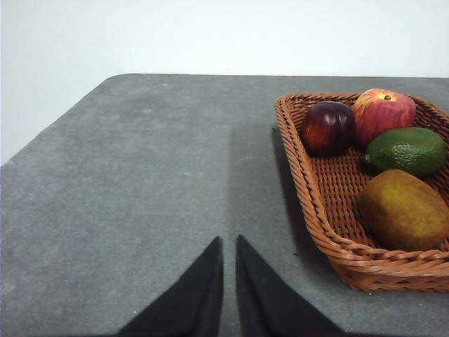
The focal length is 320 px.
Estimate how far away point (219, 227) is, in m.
0.302
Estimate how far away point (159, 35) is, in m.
0.671
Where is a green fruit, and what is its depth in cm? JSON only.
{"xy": [406, 149], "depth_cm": 31.9}
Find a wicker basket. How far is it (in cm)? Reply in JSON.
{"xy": [330, 232], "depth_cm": 20.7}
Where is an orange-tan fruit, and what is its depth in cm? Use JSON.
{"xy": [405, 209], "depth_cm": 24.6}
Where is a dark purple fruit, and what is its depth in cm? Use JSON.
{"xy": [328, 127], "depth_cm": 35.9}
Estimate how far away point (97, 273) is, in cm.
25.6
